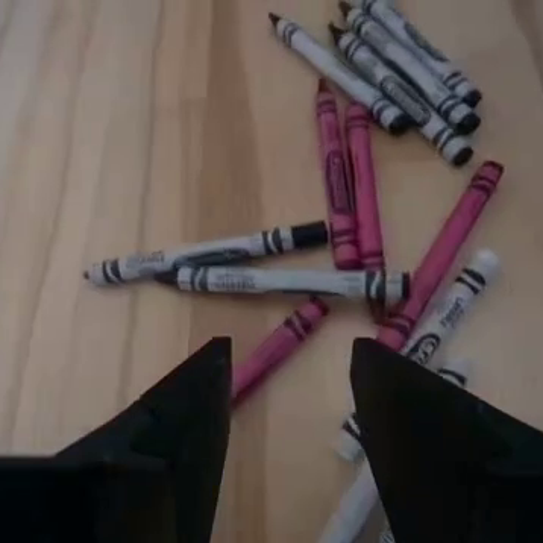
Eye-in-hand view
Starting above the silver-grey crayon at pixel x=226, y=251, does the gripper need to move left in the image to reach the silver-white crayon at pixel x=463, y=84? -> no
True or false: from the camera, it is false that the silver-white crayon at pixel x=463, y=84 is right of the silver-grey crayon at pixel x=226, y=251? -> false
